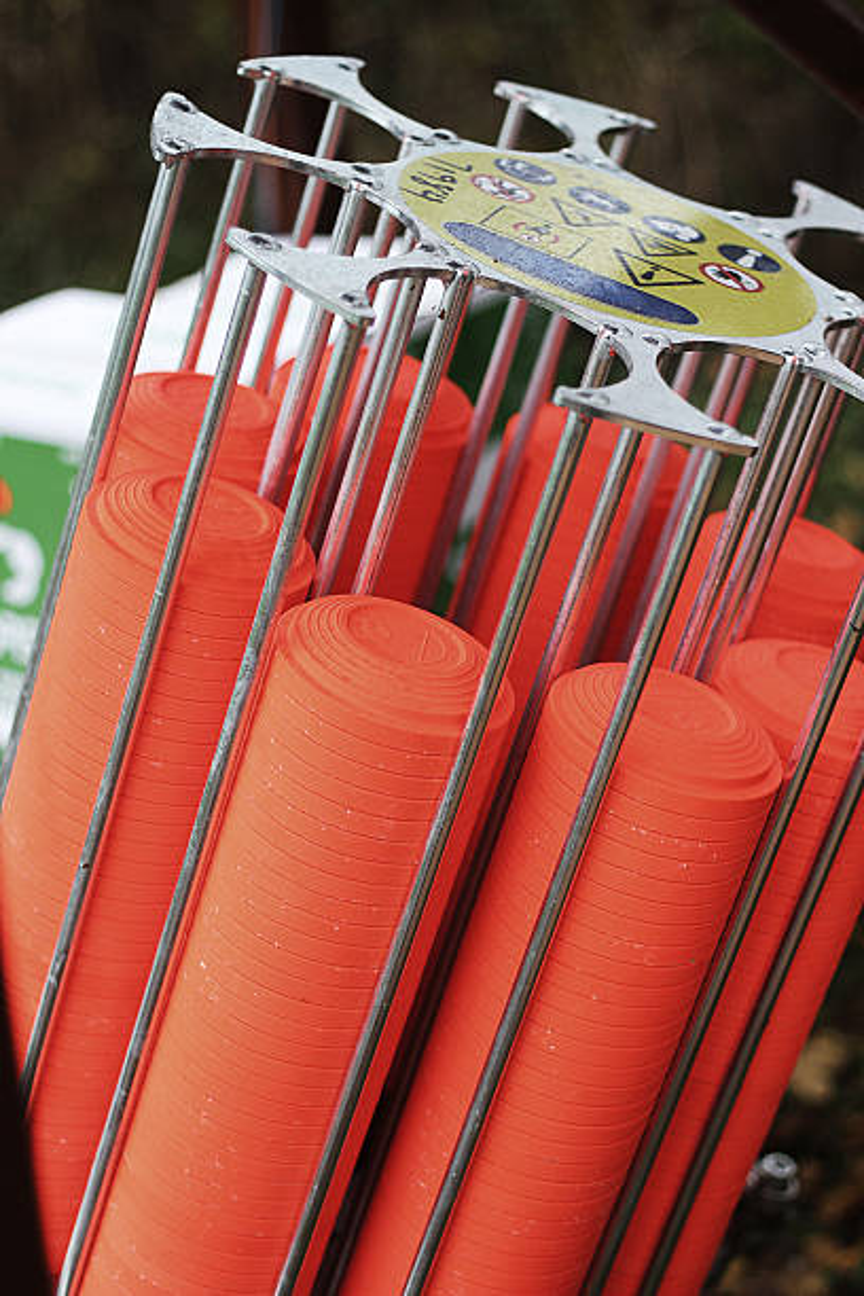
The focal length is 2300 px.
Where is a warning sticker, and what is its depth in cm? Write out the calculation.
Location: (604, 242)
Edge pixels: (401, 174), (812, 310)
Span in pixels = √((812 - 401)² + (310 - 174)²) = 433 px
Real span ≈ 21.3 cm
Distance from the camera = focal length · real span / span in pixels = 2300 · 21.3 / 433 = 113.1 cm
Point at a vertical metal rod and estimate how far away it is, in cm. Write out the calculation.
Location: (142, 661)
Edge pixels: (22, 1100), (250, 267)
Span in pixels = √((250 - 22)² + (1100 - 267)²) = 864 px
Real span ≈ 37.6 cm
Distance from the camera = focal length · real span / span in pixels = 2300 · 37.6 / 864 = 100.1 cm
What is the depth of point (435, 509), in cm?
124.3
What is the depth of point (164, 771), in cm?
105.7
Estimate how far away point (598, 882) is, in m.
1.000
